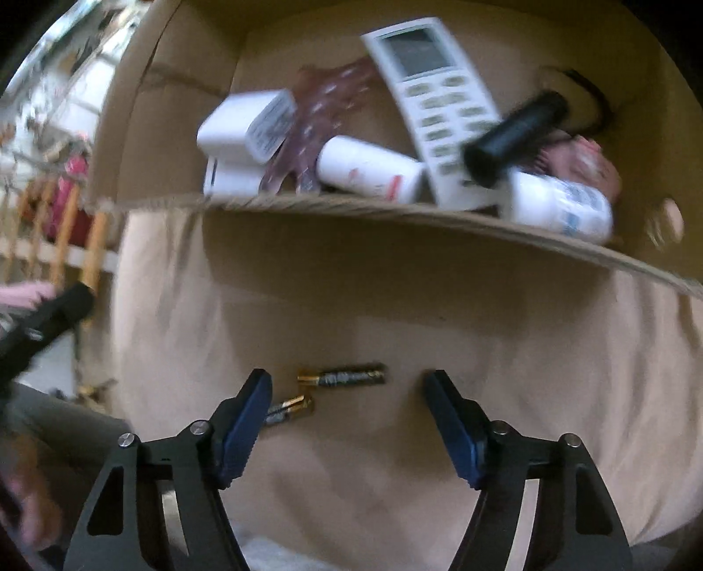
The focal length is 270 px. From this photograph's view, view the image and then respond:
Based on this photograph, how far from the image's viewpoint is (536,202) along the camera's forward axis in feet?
0.233

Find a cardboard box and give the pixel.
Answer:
(351, 211)

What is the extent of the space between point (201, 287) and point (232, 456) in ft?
0.377

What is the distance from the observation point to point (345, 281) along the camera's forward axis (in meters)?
0.125

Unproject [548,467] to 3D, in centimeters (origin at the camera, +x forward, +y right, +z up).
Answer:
(5.5, 6.2, -5.0)

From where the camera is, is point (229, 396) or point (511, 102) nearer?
point (511, 102)

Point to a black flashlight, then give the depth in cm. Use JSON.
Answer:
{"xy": [519, 136], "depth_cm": 7.0}

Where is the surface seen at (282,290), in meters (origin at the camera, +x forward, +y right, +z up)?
(0.134, -0.034, 0.007)

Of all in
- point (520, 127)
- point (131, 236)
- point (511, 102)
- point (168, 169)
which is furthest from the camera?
point (131, 236)

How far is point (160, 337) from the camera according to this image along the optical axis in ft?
0.530

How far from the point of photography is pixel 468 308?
10.9 cm

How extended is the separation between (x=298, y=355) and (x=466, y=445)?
87mm

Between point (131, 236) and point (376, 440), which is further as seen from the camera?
point (131, 236)

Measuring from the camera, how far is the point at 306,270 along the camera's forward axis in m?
0.131

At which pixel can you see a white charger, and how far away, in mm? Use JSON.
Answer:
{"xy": [246, 126], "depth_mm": 96}

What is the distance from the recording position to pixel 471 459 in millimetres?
64

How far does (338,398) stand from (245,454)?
0.053 metres

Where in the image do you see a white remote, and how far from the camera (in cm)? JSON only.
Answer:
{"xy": [433, 101], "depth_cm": 9.1}

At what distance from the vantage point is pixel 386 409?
114mm

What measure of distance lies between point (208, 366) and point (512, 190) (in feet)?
0.578

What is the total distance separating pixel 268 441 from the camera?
129 millimetres
